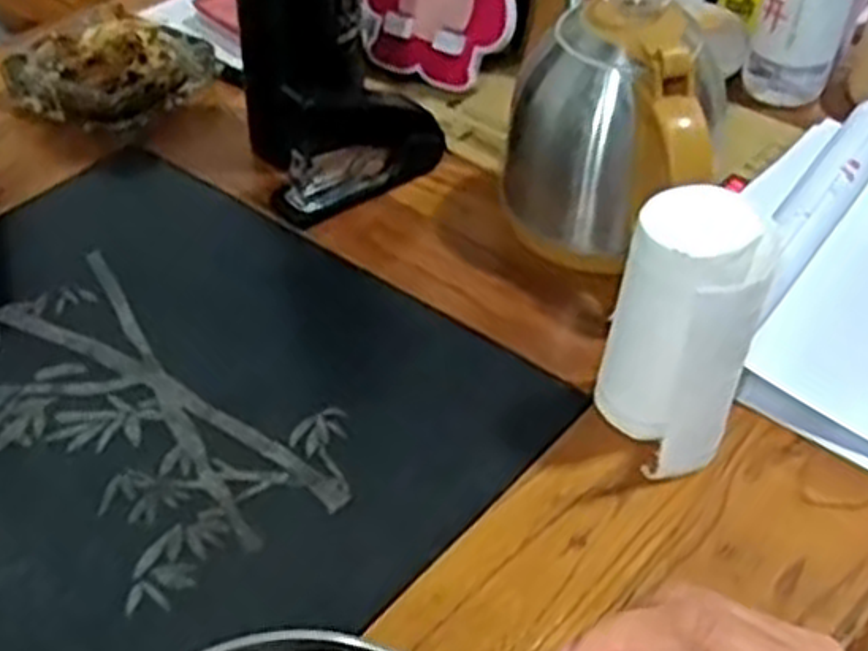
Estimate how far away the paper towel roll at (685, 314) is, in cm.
54.7
